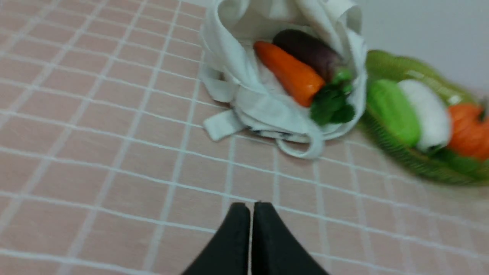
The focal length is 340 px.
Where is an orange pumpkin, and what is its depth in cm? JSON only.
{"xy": [469, 142], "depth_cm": 44.2}
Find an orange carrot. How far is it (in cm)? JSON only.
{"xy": [301, 81], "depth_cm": 39.5}
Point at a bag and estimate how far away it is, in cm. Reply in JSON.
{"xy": [228, 52], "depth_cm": 28.6}
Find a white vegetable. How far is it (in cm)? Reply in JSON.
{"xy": [430, 109], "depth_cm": 43.4}
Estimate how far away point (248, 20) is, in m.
0.390
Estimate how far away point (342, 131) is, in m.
0.385
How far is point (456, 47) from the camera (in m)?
0.620
